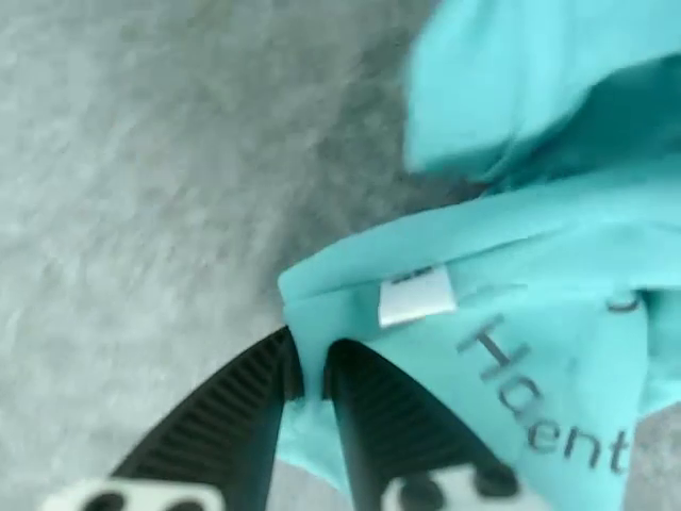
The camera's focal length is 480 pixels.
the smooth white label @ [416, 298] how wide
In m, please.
0.011 m
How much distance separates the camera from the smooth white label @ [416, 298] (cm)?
12.7 cm
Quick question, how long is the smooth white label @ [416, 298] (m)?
0.020 m
